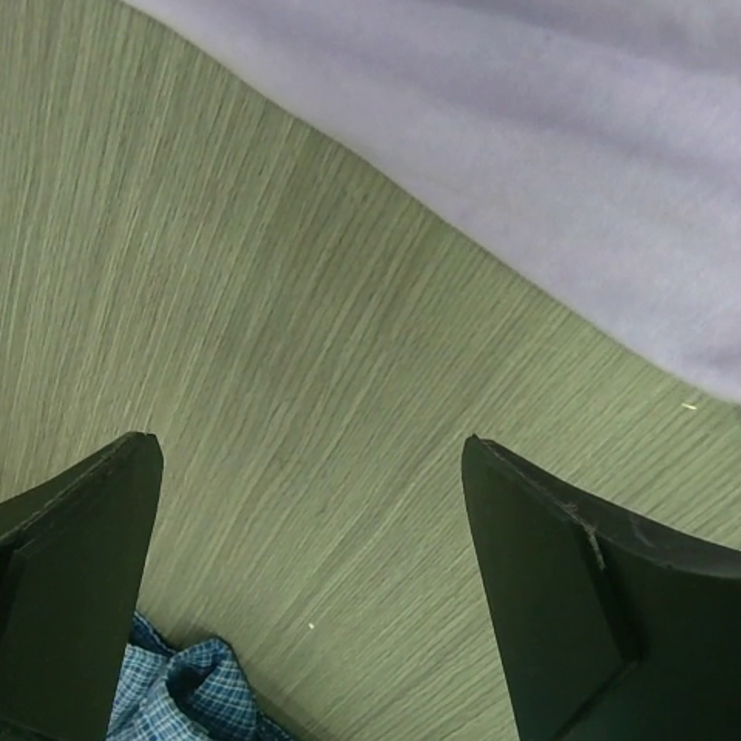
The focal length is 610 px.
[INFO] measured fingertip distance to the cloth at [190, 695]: 25.6 cm
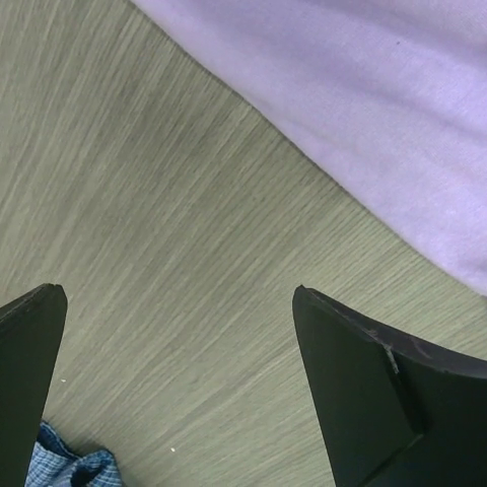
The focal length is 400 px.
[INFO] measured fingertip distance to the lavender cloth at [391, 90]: 12.0 cm
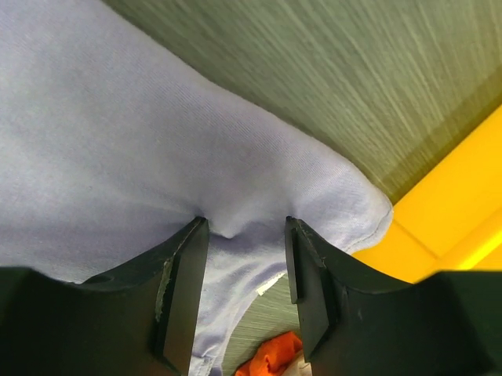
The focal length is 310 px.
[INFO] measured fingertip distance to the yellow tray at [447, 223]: 12.2 cm
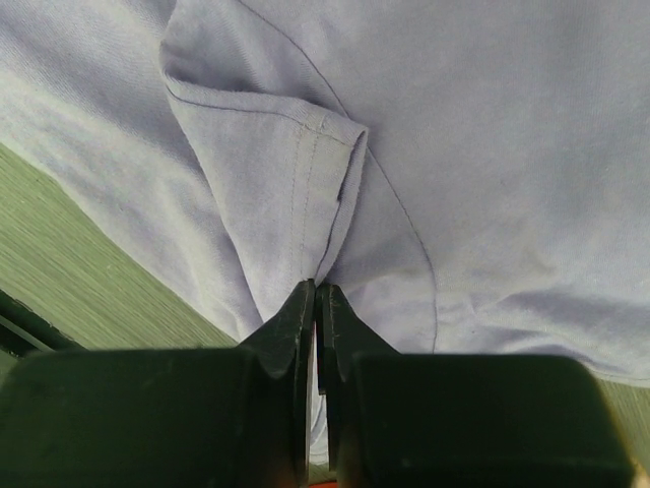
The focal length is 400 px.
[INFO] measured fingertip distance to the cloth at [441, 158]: 6.9 cm
